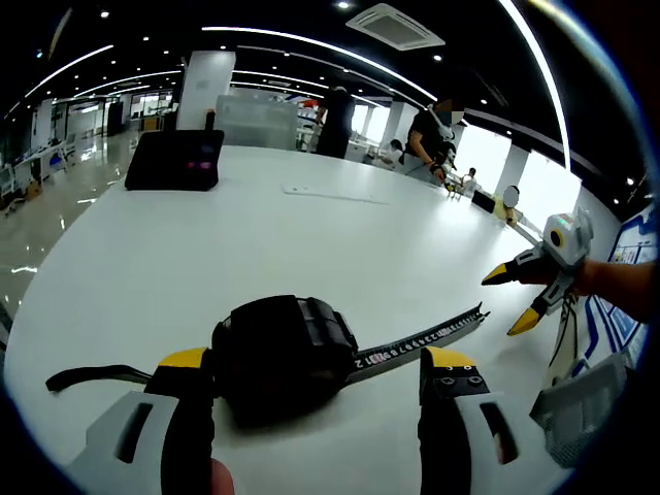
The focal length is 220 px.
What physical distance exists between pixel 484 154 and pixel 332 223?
6.243 m

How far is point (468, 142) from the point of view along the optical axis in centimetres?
460.8

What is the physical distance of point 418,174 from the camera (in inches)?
60.43

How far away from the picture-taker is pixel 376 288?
27.5 cm

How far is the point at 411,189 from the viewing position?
96.2 centimetres

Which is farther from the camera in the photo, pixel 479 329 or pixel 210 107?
pixel 210 107

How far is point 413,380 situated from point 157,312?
25.1cm

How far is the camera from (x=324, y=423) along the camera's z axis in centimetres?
12.3

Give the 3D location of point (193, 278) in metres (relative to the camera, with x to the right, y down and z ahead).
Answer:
(-0.144, 0.031, 0.207)

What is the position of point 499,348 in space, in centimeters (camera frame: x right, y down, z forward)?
(25.3, 14.1, 21.4)

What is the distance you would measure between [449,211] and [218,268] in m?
0.901

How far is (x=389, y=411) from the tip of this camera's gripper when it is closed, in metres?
0.093

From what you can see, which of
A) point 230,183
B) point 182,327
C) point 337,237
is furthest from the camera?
point 230,183

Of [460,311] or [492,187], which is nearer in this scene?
[460,311]

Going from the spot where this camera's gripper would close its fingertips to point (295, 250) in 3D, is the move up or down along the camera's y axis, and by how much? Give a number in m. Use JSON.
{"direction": "up", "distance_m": 0.059}

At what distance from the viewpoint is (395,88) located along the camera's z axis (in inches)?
161.36

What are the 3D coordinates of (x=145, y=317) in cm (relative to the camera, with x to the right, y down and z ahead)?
(-16.8, 6.3, 14.7)

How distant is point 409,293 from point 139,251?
0.372 meters

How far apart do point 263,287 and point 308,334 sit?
0.146 m

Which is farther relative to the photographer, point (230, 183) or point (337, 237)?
point (230, 183)

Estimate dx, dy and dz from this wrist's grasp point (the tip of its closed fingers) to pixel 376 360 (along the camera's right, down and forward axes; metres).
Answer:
(0.043, 0.039, 0.056)

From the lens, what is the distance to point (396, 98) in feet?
15.850

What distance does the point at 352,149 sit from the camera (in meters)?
3.183

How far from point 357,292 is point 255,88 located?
7.231 meters

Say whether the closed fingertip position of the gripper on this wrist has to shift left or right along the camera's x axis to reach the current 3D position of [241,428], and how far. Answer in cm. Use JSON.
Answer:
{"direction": "left", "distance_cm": 6.0}

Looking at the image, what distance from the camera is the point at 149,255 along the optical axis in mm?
210

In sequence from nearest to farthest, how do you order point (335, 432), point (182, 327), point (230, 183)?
point (335, 432) < point (182, 327) < point (230, 183)
